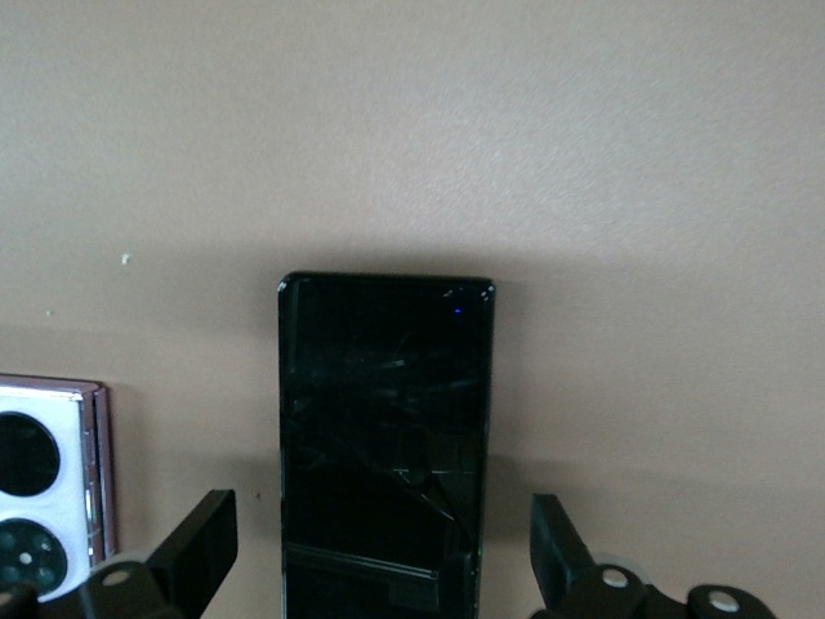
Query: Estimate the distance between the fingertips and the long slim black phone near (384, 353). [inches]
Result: approx 2.0 in
